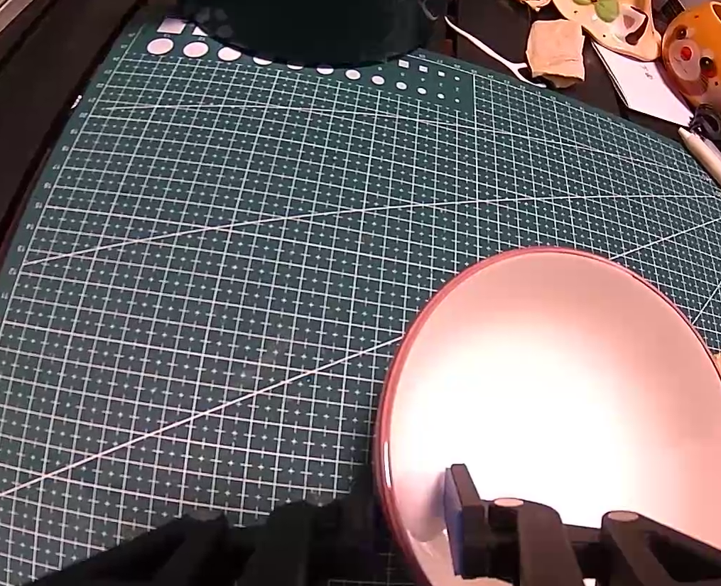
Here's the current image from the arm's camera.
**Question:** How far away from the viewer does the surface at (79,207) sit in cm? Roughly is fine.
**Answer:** 19 cm

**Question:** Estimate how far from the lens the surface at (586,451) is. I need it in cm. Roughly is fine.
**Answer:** 15 cm

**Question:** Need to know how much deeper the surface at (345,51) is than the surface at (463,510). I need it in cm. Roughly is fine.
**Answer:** 14 cm

